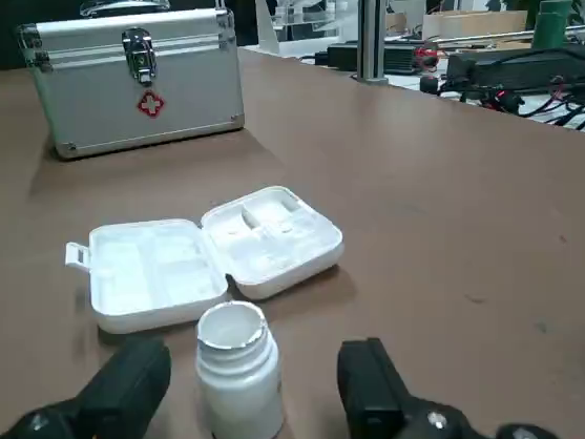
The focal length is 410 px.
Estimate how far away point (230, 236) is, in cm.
29.3
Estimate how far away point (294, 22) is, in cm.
145.4
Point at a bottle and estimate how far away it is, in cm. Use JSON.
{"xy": [238, 353], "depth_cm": 14.5}
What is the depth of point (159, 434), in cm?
17.5
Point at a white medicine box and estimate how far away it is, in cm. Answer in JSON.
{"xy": [157, 273], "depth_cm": 25.5}
